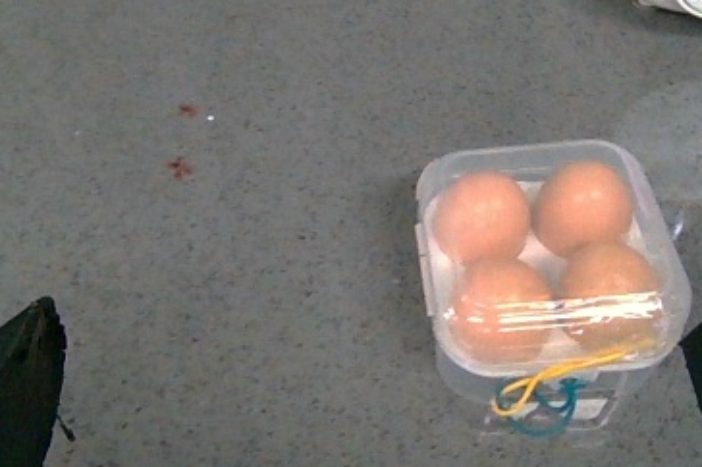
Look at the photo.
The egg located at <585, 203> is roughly 0.04 metres across.
